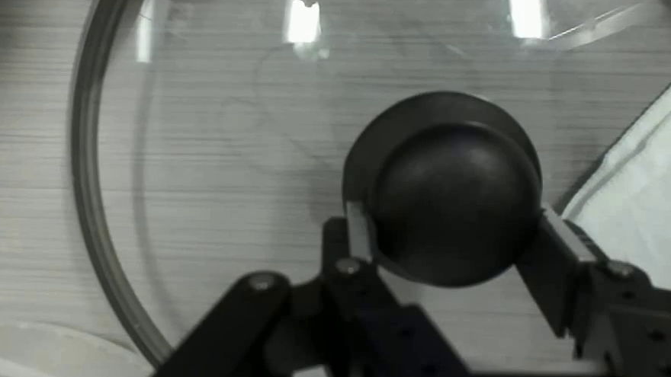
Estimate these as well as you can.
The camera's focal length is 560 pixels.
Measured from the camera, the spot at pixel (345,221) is 156 millimeters away.
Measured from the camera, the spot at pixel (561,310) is 139 millimeters away.
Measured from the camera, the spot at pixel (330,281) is 122 millimeters away.
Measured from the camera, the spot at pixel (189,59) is 217 millimeters away.
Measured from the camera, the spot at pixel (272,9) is 211 millimeters away.
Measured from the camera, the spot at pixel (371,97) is 215 millimeters away.
